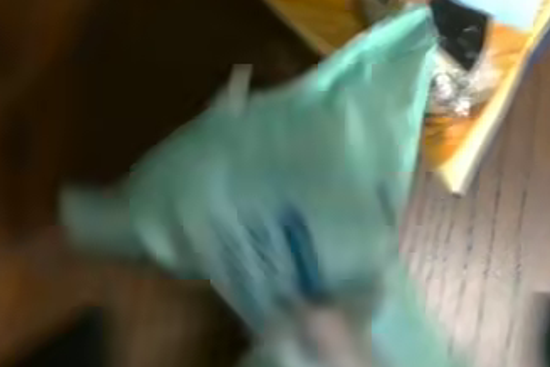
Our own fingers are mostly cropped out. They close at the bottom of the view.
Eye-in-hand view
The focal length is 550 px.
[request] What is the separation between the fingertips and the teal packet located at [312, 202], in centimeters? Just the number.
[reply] 2.9
